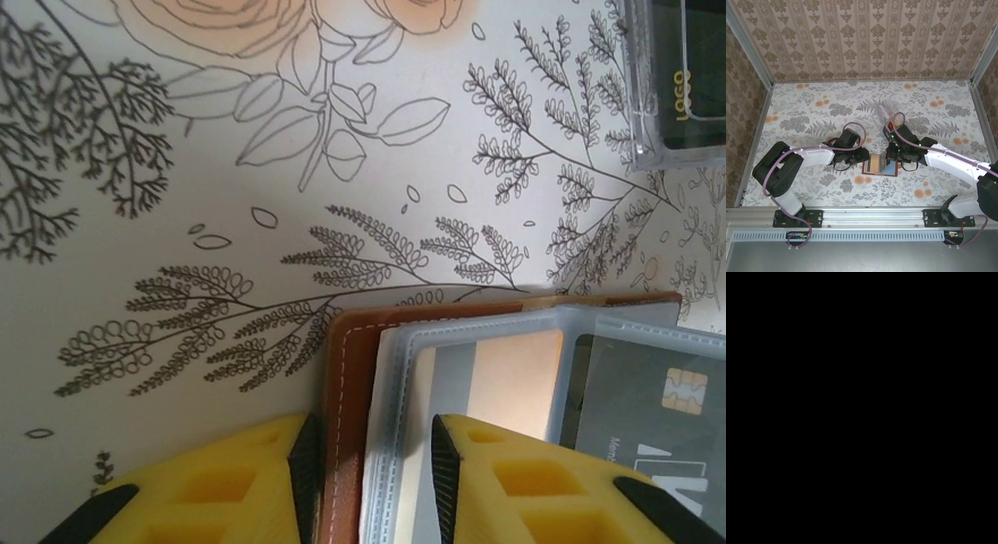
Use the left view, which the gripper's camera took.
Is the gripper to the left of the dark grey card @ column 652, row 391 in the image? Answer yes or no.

yes

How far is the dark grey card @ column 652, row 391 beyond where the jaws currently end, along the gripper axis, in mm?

24 mm

